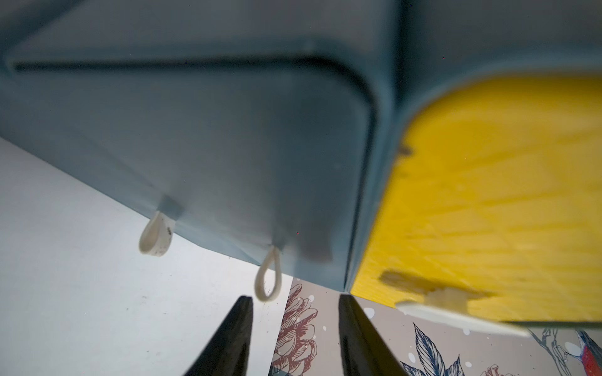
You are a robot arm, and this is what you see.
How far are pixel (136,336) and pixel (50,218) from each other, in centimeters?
11.3 cm
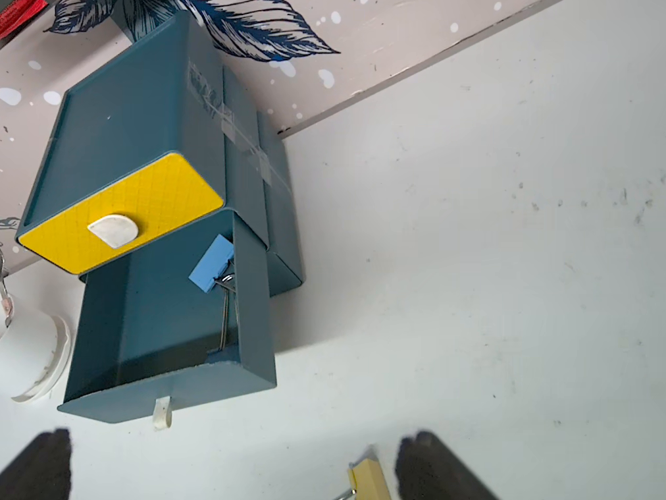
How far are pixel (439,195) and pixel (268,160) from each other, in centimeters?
18.6 cm
